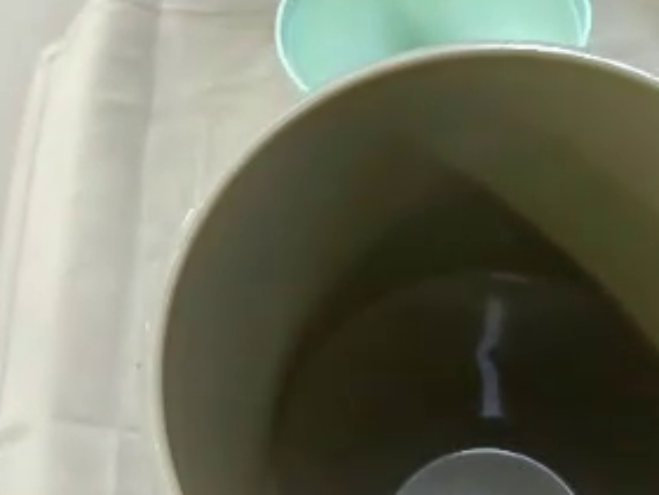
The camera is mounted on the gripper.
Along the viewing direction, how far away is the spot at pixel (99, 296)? 30.7 centimetres.
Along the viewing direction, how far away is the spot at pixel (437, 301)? 15.6 centimetres.
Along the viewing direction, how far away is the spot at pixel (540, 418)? 16.3 centimetres.
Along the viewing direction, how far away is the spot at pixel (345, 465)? 16.0 centimetres.
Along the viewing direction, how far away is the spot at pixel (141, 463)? 27.9 centimetres.
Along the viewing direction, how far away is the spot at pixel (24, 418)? 29.8 centimetres.
